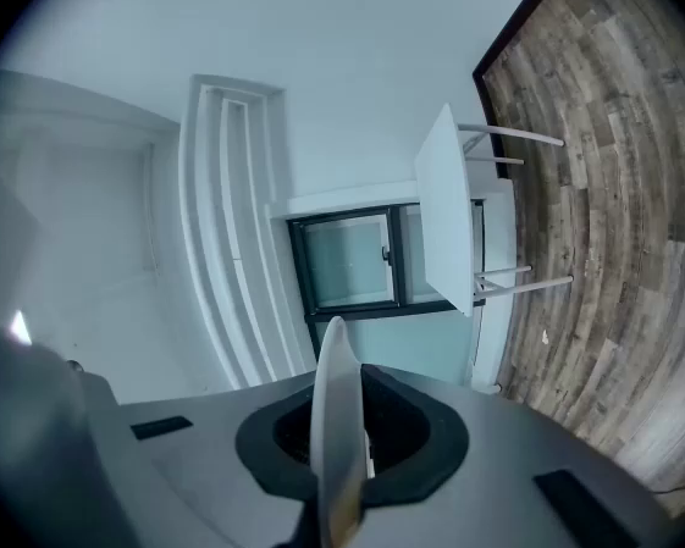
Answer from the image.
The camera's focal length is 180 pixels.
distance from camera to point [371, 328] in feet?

Its depth is about 5.5 ft.

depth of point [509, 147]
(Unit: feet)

Maybe 2.8 ft.

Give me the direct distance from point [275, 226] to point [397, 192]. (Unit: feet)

Estimated: 2.9 ft.

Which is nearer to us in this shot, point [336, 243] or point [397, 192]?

Point [397, 192].

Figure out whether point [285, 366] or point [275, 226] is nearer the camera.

That's point [275, 226].

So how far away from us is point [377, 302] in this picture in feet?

I'd say 5.3 ft.

